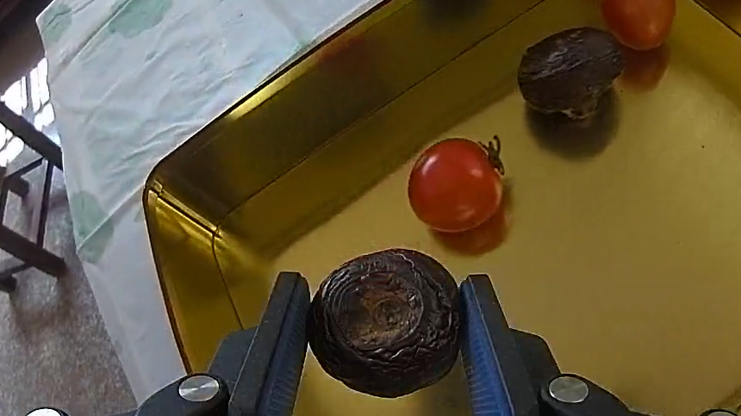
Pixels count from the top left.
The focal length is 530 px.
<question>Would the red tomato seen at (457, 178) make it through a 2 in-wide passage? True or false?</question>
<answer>true</answer>
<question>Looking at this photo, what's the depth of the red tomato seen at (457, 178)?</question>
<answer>6.7 in</answer>
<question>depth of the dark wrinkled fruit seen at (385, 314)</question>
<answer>4.2 in</answer>
